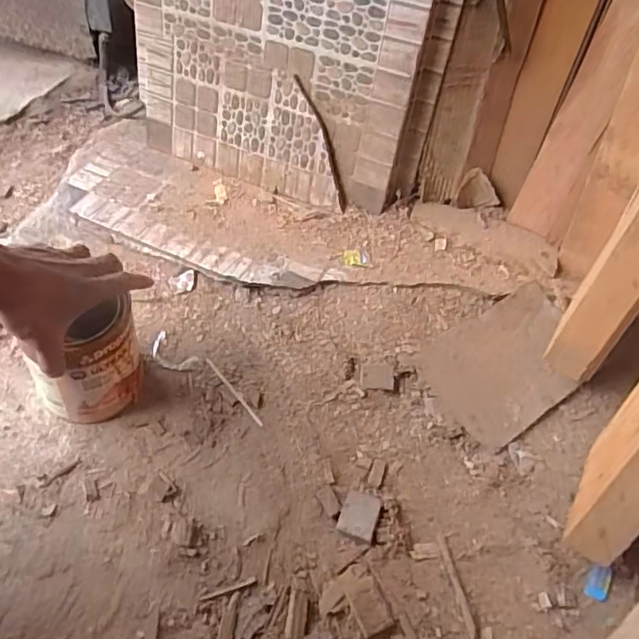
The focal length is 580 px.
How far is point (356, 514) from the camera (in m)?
0.568
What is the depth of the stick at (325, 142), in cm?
77.1
